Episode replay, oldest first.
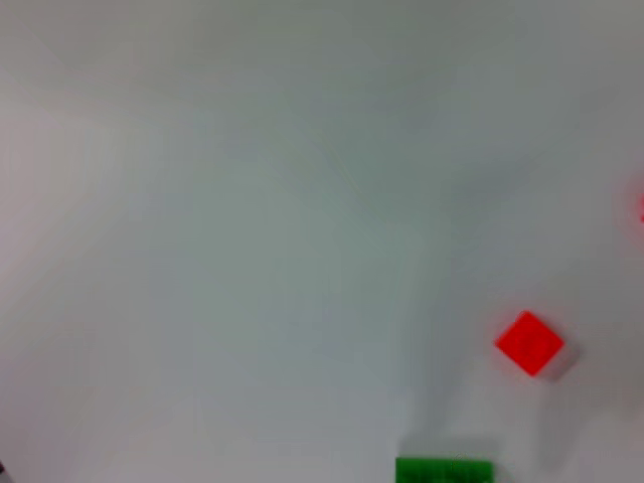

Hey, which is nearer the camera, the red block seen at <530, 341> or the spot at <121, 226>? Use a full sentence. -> Of the spot at <121, 226> and the red block seen at <530, 341>, the one nearer the lens is the red block seen at <530, 341>.
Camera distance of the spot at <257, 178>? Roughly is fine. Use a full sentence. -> The depth of the spot at <257, 178> is 24 cm.
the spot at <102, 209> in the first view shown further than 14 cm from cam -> Yep.
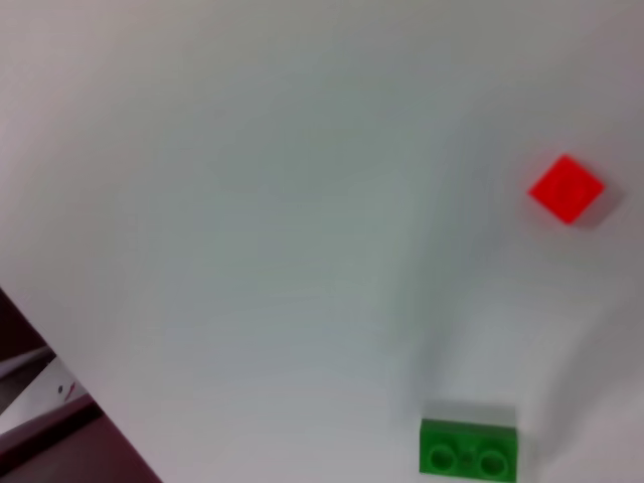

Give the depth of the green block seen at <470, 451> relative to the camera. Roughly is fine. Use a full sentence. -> From the lens, the green block seen at <470, 451> is about 21 cm away.
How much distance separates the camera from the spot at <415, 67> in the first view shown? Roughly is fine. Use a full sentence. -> The range from the camera to the spot at <415, 67> in the first view shown is 23 cm.
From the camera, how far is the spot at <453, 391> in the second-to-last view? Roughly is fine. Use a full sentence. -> The spot at <453, 391> in the second-to-last view has a depth from the camera of 22 cm.
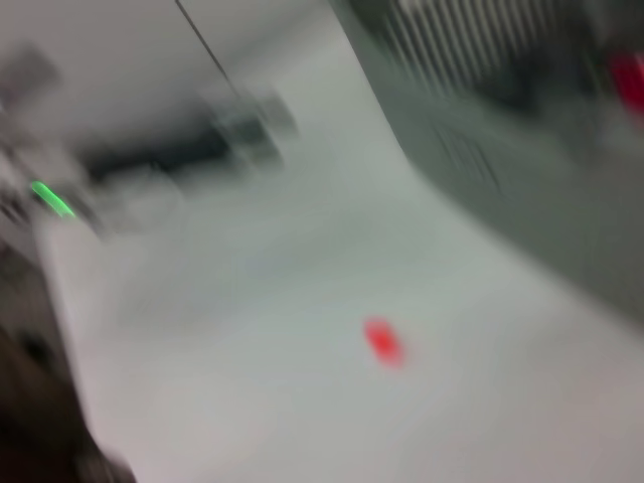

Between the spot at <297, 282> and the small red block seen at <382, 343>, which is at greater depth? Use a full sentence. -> Ranking the spot at <297, 282> and the small red block seen at <382, 343> by depth, the farther comes out as the spot at <297, 282>.
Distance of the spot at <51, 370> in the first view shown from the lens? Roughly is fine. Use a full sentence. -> The spot at <51, 370> in the first view shown is at a depth of 24 cm.
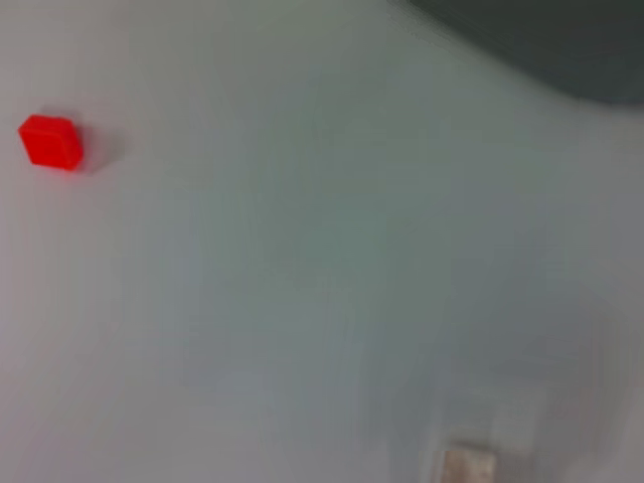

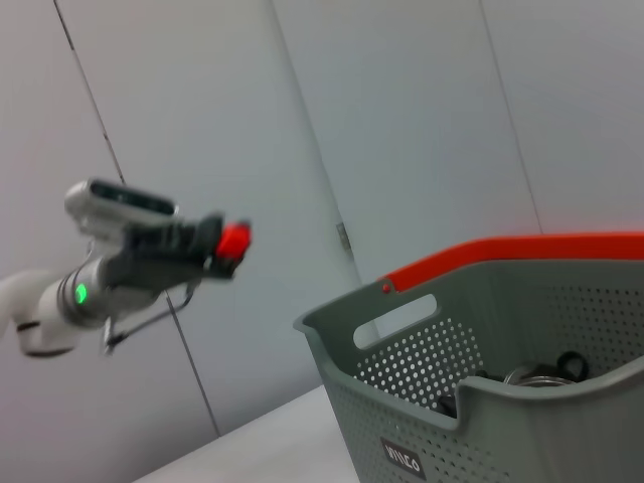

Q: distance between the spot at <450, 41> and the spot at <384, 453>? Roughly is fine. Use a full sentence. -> The distance of the spot at <450, 41> from the spot at <384, 453> is about 43 cm.
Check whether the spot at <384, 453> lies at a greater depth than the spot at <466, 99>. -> Nope.
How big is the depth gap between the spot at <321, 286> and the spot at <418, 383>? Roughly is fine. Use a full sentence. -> Compared with the spot at <418, 383>, the spot at <321, 286> is farther from the lens by 33 cm.
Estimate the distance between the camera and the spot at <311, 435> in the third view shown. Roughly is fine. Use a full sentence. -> The spot at <311, 435> in the third view shown has a depth from the camera of 39 cm.
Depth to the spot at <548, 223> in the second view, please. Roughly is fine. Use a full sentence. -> The distance between the lens and the spot at <548, 223> in the second view is 20 cm.
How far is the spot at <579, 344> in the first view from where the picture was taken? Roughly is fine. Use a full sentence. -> The distance between the lens and the spot at <579, 344> in the first view is 21 cm.
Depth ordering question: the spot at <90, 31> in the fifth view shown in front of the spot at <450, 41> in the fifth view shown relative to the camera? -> Nope.
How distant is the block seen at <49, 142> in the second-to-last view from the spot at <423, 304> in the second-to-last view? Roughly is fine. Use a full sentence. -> The actual distance between the spot at <423, 304> in the second-to-last view and the block seen at <49, 142> in the second-to-last view is close to 14 cm.
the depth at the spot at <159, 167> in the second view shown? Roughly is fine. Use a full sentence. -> The spot at <159, 167> in the second view shown is at a depth of 23 cm.
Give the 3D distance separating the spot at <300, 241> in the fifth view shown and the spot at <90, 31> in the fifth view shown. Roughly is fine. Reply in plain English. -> Straight-line distance, the spot at <300, 241> in the fifth view shown to the spot at <90, 31> in the fifth view shown: 43 cm.
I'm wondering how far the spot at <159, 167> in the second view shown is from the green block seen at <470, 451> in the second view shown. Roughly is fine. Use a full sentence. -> Going straight from the green block seen at <470, 451> in the second view shown to the spot at <159, 167> in the second view shown covers 15 cm.
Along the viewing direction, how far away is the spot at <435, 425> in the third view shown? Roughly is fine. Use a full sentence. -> The z-distance from the camera to the spot at <435, 425> in the third view shown is 36 cm.
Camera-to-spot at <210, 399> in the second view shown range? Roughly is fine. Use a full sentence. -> The spot at <210, 399> in the second view shown has a depth from the camera of 24 cm.
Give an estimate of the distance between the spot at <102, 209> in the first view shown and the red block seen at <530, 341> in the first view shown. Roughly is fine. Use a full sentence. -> The vector from the spot at <102, 209> in the first view shown to the red block seen at <530, 341> in the first view shown has a length of 17 cm.
